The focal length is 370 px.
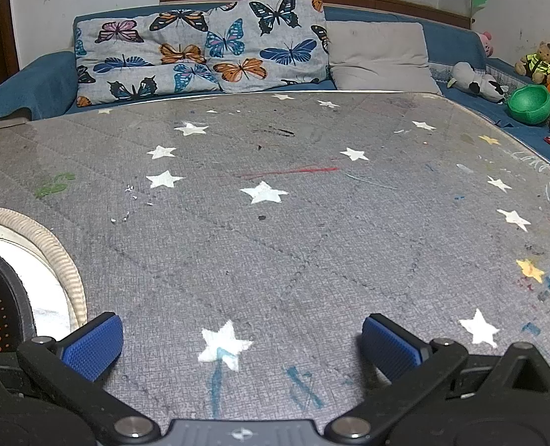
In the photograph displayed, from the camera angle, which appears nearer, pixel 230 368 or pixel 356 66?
pixel 230 368

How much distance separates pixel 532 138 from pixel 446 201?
1.28 m

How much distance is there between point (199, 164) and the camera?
30.3 cm

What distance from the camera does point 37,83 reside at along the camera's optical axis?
0.95 m

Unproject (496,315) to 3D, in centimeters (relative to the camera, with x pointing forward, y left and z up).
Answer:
(19.1, -13.7, -5.6)

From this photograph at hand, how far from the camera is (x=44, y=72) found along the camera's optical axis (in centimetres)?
104.5

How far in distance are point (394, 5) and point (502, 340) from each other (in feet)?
7.14

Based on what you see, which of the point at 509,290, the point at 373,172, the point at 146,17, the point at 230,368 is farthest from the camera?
the point at 146,17

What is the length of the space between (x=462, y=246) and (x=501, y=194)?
0.393 feet

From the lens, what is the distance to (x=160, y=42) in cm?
134.3

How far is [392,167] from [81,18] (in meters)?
1.69

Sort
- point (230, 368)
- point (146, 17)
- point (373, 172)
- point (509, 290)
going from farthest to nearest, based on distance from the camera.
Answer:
1. point (146, 17)
2. point (373, 172)
3. point (509, 290)
4. point (230, 368)

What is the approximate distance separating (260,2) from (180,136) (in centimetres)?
134.6

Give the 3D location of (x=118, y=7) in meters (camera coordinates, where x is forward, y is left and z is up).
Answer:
(1.419, 0.726, 1.043)

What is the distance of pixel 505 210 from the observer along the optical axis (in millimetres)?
288

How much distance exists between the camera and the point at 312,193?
280 millimetres

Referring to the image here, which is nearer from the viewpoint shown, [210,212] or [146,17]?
[210,212]

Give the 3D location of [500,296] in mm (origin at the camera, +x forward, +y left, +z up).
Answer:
(204, -149, -47)

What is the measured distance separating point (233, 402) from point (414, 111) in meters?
0.44

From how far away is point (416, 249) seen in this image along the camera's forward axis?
9.29 inches

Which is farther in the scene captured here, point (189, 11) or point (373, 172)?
point (189, 11)

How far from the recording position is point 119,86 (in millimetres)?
1257

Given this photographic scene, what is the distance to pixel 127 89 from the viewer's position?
126.2cm
